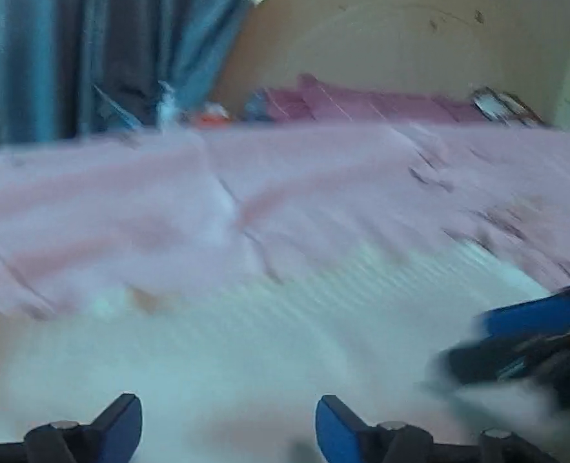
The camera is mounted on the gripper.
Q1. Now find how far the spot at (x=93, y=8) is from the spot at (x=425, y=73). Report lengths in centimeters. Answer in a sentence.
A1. As the crow flies, the spot at (x=425, y=73) to the spot at (x=93, y=8) is 129.8 cm.

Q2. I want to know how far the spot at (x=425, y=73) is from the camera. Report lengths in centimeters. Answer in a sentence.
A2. The camera's distance to the spot at (x=425, y=73) comes out to 186.4 cm.

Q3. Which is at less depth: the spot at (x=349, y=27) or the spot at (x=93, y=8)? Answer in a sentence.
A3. Out of the spot at (x=349, y=27) and the spot at (x=93, y=8), closest to the camera is the spot at (x=93, y=8).

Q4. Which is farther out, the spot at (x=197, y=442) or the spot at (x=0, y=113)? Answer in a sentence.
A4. Of the pair the spot at (x=197, y=442) and the spot at (x=0, y=113), the one farther out is the spot at (x=0, y=113).

